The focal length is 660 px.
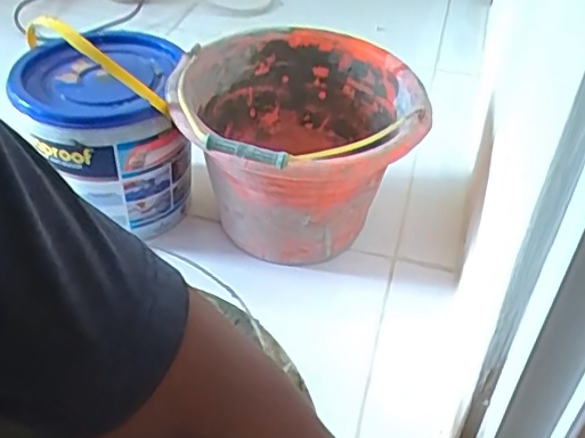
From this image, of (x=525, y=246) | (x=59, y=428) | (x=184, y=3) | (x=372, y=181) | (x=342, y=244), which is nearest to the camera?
(x=59, y=428)

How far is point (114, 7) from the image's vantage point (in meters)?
1.361

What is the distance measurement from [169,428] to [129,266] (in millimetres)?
72

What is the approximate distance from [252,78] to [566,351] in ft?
1.894

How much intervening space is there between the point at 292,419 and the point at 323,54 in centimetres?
63.8

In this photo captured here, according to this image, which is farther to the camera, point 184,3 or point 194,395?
point 184,3

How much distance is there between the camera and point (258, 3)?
140.5cm

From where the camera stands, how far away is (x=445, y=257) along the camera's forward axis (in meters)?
0.811

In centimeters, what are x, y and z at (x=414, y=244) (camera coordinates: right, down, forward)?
(15.5, 3.3, 83.4)

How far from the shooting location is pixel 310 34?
85.7cm

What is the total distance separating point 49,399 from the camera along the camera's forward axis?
251mm

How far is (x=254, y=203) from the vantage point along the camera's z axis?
72.2 cm

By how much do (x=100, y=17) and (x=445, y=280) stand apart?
93.9cm

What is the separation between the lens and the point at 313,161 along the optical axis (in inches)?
24.78

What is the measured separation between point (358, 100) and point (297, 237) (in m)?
0.228

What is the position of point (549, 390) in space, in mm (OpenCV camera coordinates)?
(155, 104, 394)

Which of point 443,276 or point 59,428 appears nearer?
point 59,428

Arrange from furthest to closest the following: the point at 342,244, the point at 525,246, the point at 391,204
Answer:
the point at 391,204 → the point at 342,244 → the point at 525,246

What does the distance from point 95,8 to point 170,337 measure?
1.242 meters

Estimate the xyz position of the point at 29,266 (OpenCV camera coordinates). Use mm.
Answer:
(-98, 18, 245)

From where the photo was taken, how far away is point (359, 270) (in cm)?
79.7

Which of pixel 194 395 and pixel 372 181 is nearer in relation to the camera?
pixel 194 395

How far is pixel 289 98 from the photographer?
0.908 metres
